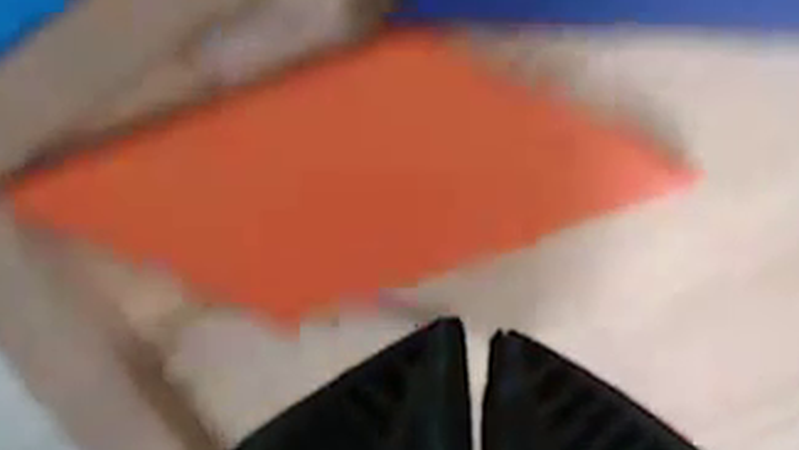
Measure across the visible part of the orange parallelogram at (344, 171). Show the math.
Real size ≈ 2.8 cm
Edge pixels: (307, 64), (387, 291)
Size in pixels = √((387 − 307)² + (291 − 64)²) = 241 px
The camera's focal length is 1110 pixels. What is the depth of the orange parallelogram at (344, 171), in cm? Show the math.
Distance = focal length × real size / size in pixels = 1110 × 2.8 / 241 = 12.9 cm
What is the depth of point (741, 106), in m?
0.128
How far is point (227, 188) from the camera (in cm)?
12.5
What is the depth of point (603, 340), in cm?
13.5
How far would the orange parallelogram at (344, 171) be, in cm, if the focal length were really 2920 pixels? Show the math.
Distance = focal length × real size / size in pixels = 2920 × 2.8 / 241 = 33.9 cm
